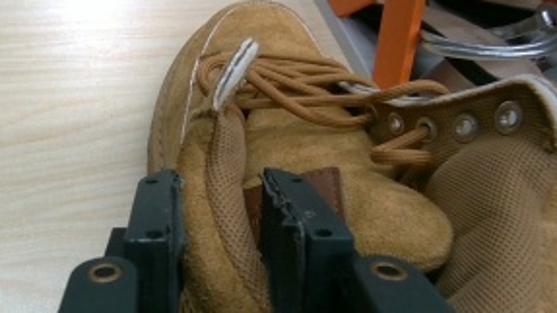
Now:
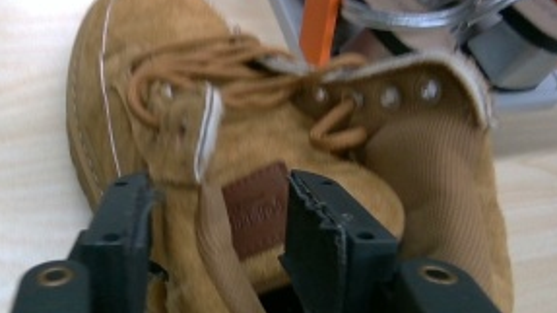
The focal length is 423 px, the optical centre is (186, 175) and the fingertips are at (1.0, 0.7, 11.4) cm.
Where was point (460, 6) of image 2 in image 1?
[553, 37]
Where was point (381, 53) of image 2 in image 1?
[461, 84]
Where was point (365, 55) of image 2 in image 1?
[445, 85]
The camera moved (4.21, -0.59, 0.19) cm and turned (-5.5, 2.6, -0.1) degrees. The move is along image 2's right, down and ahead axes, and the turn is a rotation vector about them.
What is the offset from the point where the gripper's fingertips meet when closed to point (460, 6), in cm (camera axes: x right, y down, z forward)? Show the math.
Same point in image 1: (553, 37)
Lens distortion: small
With the camera's turn undone = (553, 37) rotated by (5.5, -2.6, 0.1) degrees = (533, -3)
Shift in x = 533 - 460 = 73 px
Pixels from centre = 533 - 186 = 347 px
Depth = (focal length × move right - pixels from centre × move ahead) / shift = (423 × 4.21 - 347 × 0.19) / 73 = (1780.83 - 65.93) / 73 = 1714.9 / 73 = 23.5 cm
Right of the camera ≈ 15.5 cm
Down from the camera ≈ -9.4 cm
From the fingertips = (right, down, depth) - fingertips = (15.5, -9.4, 23.5) - (1.0, 0.7, 11.4) = (14.5, -10.1, 12.1) cm
Between the fingers? no
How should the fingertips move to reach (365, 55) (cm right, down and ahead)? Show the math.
Same point in image 1: (445, 85)
Lens distortion: small
With the camera's turn undone = (445, 85) rotated by (5.5, -2.6, 0.1) degrees = (426, 45)
Shift in x = 426 - 365 = 61 px
Pixels from centre = 426 - 186 = 240 px
Depth = (focal length × move right - pixels from centre × move ahead) / shift = (423 × 4.21 - 240 × 0.19) / 61 = (1780.83 - 45.6) / 61 = 1735.23 / 61 = 28.4 cm
Right of the camera = (x - centre x) × depth / focal length = (365 - 186) × 28.4 / 423 = 12.0 cm
Down from the camera = (y - centre y) × depth / focal length = (55 - 175) × 28.4 / 423 = -8.1 cm
From the fingertips = (right, down, depth) - fingertips = (12.0, -8.1, 28.4) - (1.0, 0.7, 11.4) = (11.0, -8.8, 17.0) cm
Between the fingers? no
